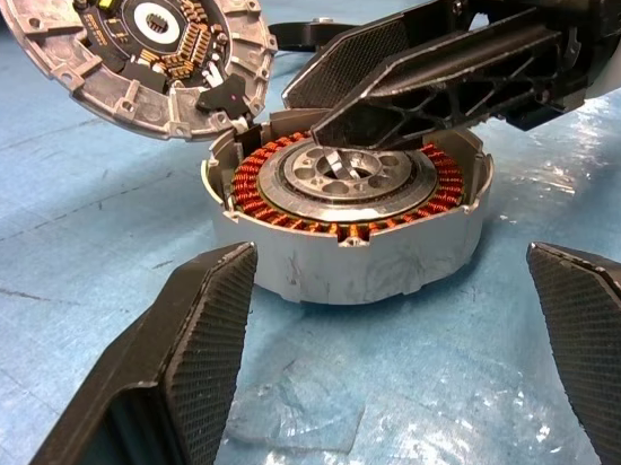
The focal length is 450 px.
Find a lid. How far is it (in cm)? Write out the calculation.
Location: (156, 40)
Endpoints: (20, 44), (276, 44)
Apparent span = 276 − 20 = 256 px
Real span ≈ 9.1 cm
Distance = focal length × real span / apparent span = 450 × 9.1 / 256 = 16.0 cm
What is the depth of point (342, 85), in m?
0.153
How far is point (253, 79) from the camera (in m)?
0.178
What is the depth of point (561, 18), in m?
0.120
